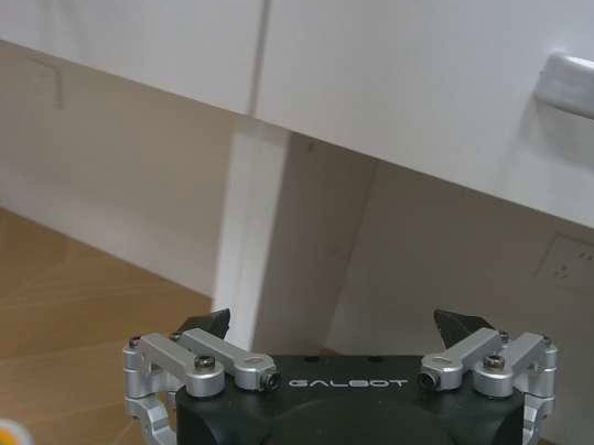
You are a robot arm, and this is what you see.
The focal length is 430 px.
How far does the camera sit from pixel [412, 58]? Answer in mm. 227
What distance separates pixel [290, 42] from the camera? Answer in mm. 251
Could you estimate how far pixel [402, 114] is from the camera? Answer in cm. 23.9
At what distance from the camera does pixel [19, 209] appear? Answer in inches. 46.3
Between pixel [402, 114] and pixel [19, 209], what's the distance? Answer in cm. 123.5
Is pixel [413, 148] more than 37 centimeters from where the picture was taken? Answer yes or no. no
